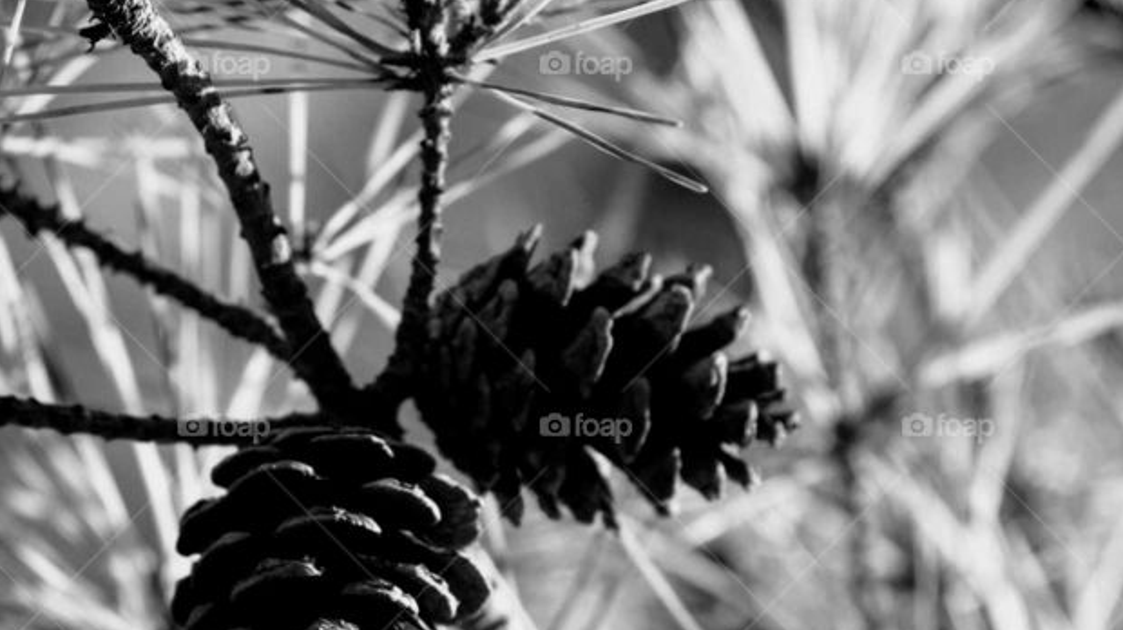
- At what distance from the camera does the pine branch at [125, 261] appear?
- Approx. 344 mm
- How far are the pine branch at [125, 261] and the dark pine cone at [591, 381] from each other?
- Approx. 72 mm
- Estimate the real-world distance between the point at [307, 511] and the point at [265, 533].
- Approx. 7 mm
